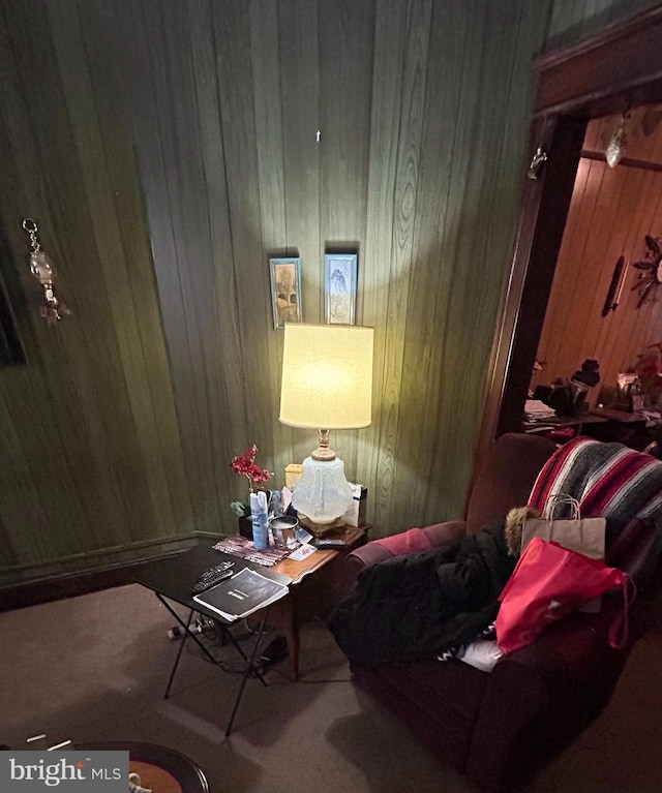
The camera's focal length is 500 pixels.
The table lamp near x=325, y=409 is at a depth of 1.7 meters.
The magazine on table near x=242, y=595 has a depth from the camera of 1.5 meters.
Weighing the decorative wall item near x=44, y=277 against the red fabric bag near x=555, y=593 for camera distance, the nearer is the red fabric bag.
From the viewpoint of this photo, the spray bottle near x=260, y=520 is 1.7 meters away.
